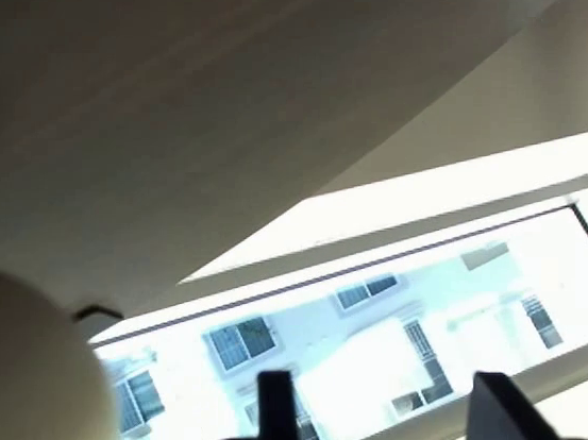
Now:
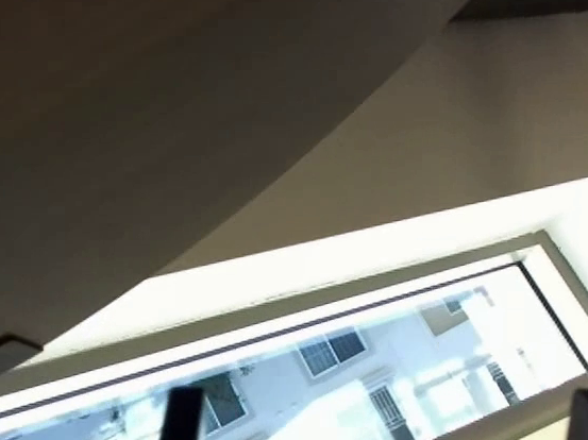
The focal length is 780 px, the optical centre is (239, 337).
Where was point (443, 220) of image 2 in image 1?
[497, 163]
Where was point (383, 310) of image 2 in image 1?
[430, 255]
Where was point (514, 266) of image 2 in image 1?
[567, 208]
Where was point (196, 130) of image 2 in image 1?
[296, 108]
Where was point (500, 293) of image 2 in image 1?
[550, 237]
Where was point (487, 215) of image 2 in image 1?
[542, 157]
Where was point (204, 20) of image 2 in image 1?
[323, 0]
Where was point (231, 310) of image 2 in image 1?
[277, 257]
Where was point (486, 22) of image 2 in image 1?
out of view
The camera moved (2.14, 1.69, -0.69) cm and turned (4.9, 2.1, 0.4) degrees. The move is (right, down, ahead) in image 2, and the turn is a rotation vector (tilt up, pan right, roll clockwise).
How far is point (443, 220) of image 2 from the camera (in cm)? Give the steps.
Same point in image 1: (497, 163)
Lens distortion: small
Corrected for the turn = (497, 163) rotated by (-4.9, -2.1, -0.4) degrees = (461, 232)
Parallax in x = 461 - 443 = 18 px
Pixels from centre = 461 - 239 = 222 px
Depth = (focal length * move right - pixels from centre * move ahead) / parallax = (780 * 2.14 - 222 * (-0.69)) / 18 = (1669.2 - (-153.18)) / 18 = 1822.38 / 18 = 101.2 cm
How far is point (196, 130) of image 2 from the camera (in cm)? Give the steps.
Same point in image 1: (296, 108)
Lens distortion: small
Corrected for the turn = (296, 108) rotated by (-4.9, -2.1, -0.4) degrees = (265, 179)
Parallax in x = 265 - 196 = 69 px
Pixels from centre = 265 - 239 = 26 px
Depth = (focal length * move right - pixels from centre * move ahead) / parallax = (780 * 2.14 - 26 * (-0.69)) / 69 = (1669.2 - (-17.94)) / 69 = 1687.14 / 69 = 24.5 cm
